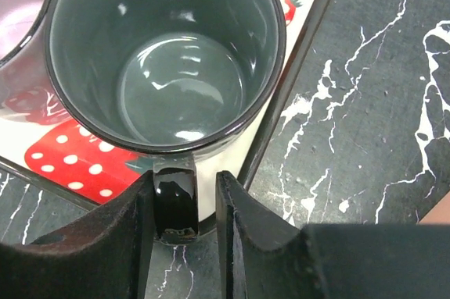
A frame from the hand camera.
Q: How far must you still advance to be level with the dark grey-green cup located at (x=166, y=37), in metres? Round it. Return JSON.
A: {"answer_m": 0.07}
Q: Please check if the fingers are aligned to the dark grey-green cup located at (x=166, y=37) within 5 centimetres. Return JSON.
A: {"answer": true}
